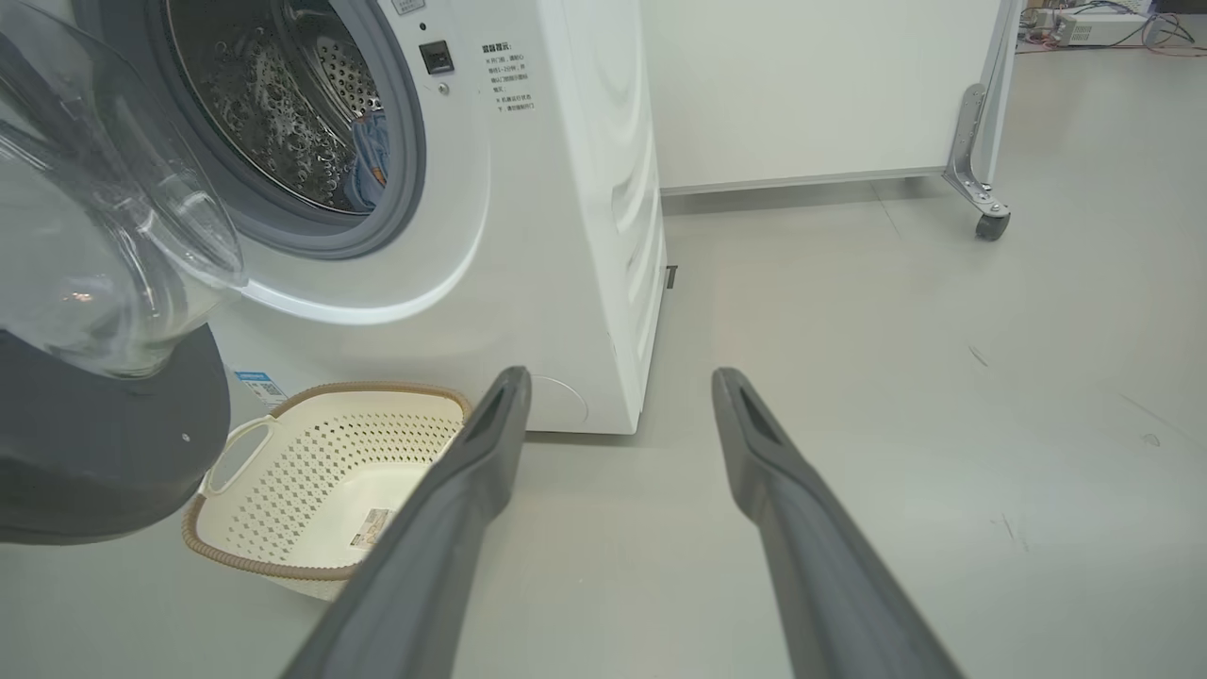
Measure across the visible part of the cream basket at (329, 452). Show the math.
Real size ≈ 24.4 cm
Endpoints: (242, 570), (381, 383)
Size in the image = sqrt((381 - 242)^2 + (570 - 383)^2) = 233 px
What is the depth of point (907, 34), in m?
0.77
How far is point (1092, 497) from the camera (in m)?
0.48
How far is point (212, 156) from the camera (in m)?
0.50
